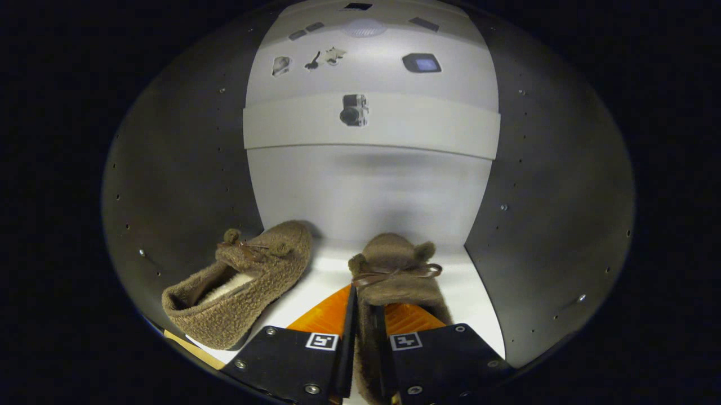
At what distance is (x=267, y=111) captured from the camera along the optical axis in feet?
0.602

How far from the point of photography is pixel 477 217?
0.730ft

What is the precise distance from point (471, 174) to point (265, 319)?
30.2 centimetres

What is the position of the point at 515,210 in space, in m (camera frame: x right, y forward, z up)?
(0.154, 0.143, 0.000)

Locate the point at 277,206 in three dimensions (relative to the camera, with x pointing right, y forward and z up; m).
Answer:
(-0.129, 0.252, 0.006)

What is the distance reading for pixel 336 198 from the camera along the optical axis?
235mm

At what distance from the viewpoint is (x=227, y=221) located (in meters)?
0.196

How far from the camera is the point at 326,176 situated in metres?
0.221

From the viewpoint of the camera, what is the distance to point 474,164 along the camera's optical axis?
0.192 m

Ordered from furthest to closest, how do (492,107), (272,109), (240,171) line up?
(240,171), (272,109), (492,107)

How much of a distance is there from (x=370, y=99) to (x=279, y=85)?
127mm

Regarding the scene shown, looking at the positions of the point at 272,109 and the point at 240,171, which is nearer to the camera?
the point at 272,109

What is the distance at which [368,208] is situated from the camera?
23.8 cm

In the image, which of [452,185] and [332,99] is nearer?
[332,99]

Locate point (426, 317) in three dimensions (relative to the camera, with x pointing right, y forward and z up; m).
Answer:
(0.036, 0.086, -0.072)

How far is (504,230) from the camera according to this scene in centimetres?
16.1

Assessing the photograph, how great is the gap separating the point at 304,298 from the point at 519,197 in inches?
10.16

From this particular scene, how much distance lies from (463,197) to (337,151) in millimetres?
171

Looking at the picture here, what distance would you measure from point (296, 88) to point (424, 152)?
0.608ft

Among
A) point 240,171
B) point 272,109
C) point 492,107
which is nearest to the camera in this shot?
point 492,107

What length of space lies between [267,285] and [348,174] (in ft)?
0.539

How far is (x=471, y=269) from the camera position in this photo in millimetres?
216

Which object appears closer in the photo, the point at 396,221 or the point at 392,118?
the point at 392,118
